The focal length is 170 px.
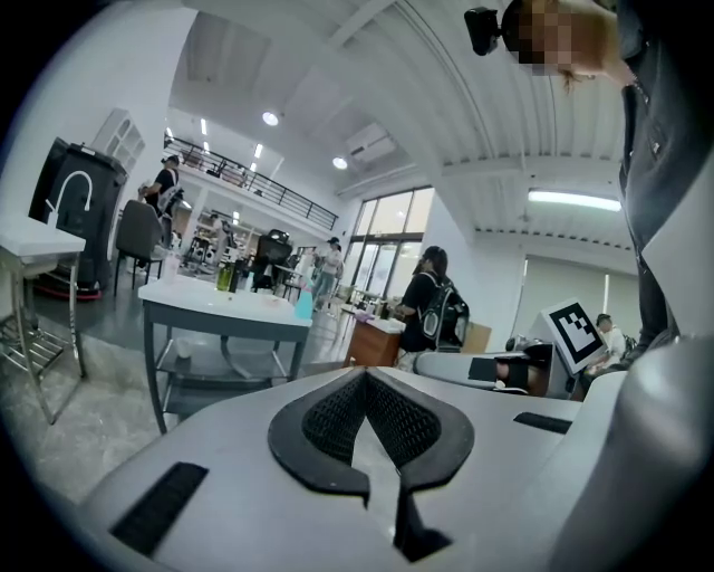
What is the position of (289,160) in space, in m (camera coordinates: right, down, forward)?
(-2.633, -4.521, 5.089)

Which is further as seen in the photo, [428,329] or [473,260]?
[473,260]

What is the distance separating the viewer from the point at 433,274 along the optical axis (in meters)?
1.32

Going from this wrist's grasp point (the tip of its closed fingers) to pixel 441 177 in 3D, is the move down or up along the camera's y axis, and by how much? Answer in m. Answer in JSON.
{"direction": "up", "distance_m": 1.451}

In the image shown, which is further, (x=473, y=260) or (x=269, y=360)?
(x=473, y=260)

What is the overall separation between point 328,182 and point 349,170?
1.00 m

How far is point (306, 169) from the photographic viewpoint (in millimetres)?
5558

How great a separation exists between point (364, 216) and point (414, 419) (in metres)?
6.88

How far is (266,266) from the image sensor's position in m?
2.11

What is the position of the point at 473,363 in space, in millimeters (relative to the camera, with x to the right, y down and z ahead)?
(105, 75, 133)

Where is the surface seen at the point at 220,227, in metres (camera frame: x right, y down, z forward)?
(-3.748, -1.502, 3.592)

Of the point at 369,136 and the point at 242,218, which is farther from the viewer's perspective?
the point at 242,218

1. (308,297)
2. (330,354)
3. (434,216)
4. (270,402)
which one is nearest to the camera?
(270,402)

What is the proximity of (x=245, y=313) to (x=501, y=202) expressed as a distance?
10.711ft

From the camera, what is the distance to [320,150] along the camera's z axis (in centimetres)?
529.4

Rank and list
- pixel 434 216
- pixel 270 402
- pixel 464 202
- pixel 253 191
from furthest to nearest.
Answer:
1. pixel 253 191
2. pixel 434 216
3. pixel 464 202
4. pixel 270 402

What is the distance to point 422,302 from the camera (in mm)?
1246

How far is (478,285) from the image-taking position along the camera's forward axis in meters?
2.98

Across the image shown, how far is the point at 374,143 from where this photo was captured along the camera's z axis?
13.418 feet

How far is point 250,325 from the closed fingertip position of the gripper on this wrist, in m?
0.66

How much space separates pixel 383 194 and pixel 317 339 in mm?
5821

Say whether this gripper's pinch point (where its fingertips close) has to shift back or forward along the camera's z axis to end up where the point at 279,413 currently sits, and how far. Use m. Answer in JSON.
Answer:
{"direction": "back", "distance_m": 0.052}

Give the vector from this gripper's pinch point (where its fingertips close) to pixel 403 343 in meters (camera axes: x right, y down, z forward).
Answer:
(0.319, 0.414, 1.151)

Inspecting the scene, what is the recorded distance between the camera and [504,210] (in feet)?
7.03

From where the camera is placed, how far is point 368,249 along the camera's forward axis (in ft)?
18.93

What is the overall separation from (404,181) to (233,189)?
5.52 meters

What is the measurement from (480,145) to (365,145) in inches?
152.83
